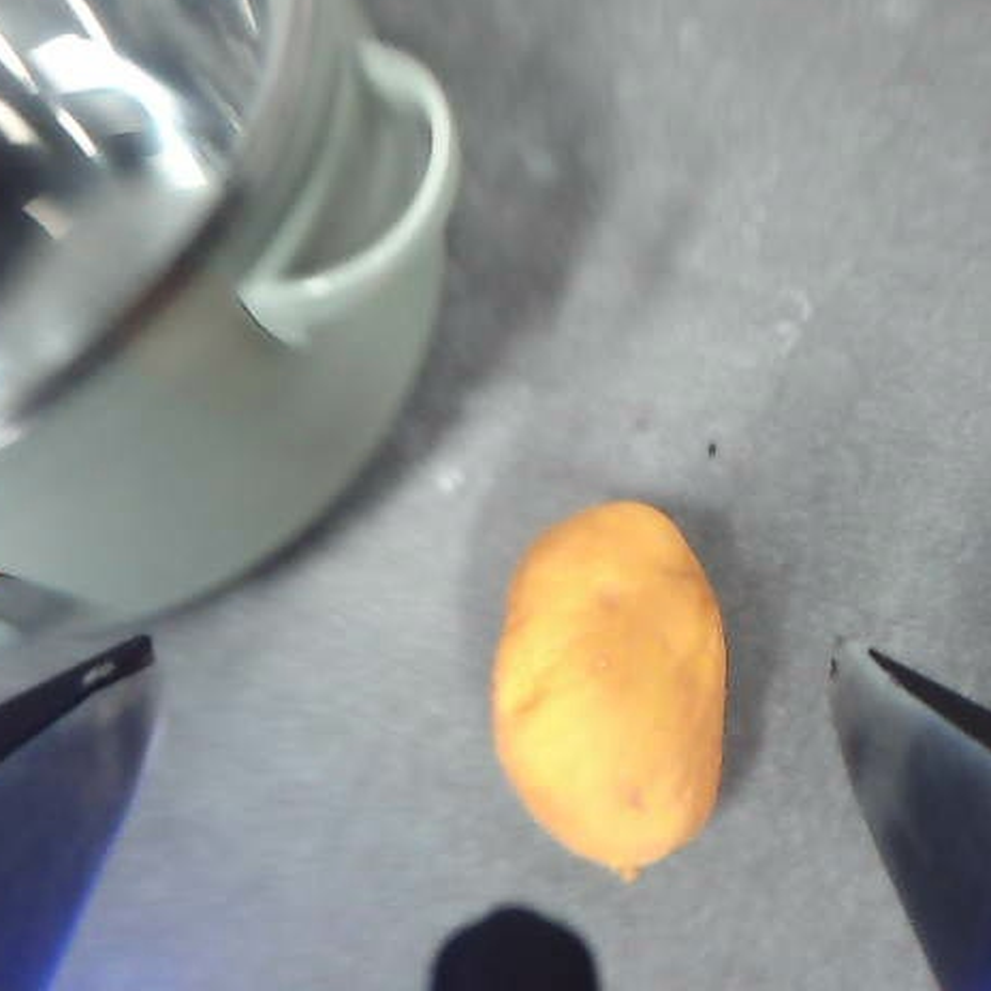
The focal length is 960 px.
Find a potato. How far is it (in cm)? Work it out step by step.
Position in the image: (611, 682)
Endpoints: (609, 502), (609, 870)
Span in pixels = 870 − 502 = 368 px
Physical span ≈ 9.5 cm
Distance from the camera = focal length × physical span / span in pixels = 960 × 9.5 / 368 = 24.8 cm
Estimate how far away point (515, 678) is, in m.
0.248
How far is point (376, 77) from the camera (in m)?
0.242
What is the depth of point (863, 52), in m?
0.347
